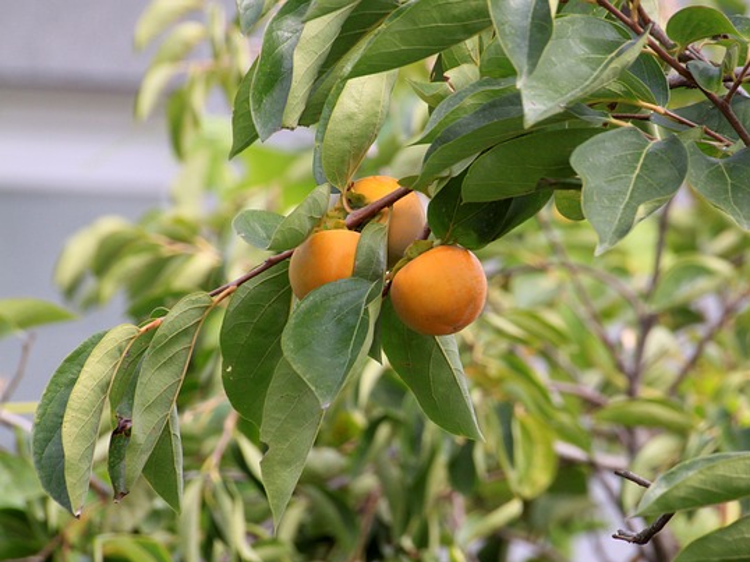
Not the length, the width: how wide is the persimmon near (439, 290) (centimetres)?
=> 6.1 centimetres.
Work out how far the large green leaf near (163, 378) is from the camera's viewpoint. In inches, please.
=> 45.6 inches.
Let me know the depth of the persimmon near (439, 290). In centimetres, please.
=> 113.3 centimetres.
